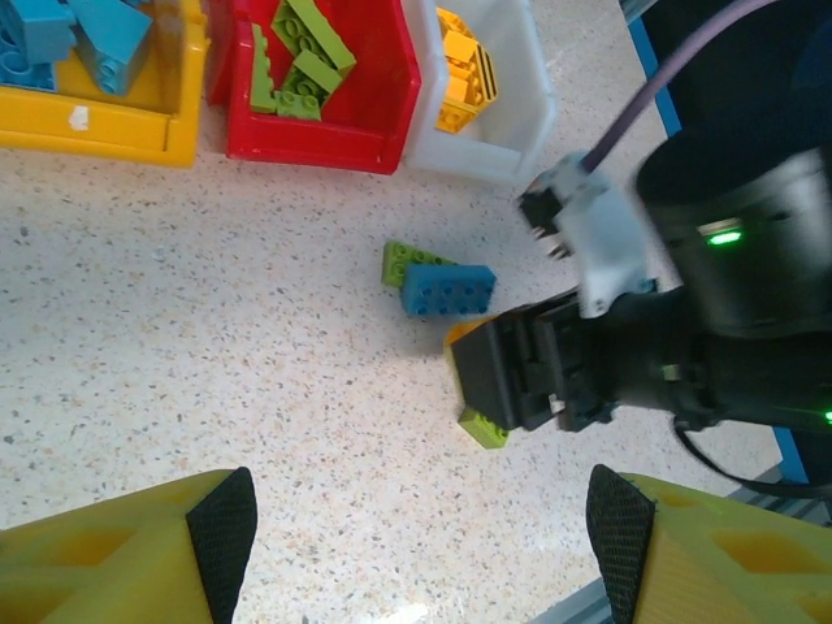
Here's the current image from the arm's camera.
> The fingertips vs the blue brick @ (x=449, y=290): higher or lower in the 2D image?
The fingertips are lower in the 2D image.
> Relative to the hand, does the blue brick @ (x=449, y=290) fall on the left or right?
The answer is right.
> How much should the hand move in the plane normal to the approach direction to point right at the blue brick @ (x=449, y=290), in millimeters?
Shift 17 millimeters to the right and 78 millimeters down.
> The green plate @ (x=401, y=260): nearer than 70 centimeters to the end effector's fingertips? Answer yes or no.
Yes.
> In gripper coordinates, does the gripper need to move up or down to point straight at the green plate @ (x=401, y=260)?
Go down.
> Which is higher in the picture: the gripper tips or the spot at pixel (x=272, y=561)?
The gripper tips are higher in the picture.
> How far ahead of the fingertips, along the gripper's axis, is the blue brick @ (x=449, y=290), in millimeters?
About 260 millimeters along the axis.
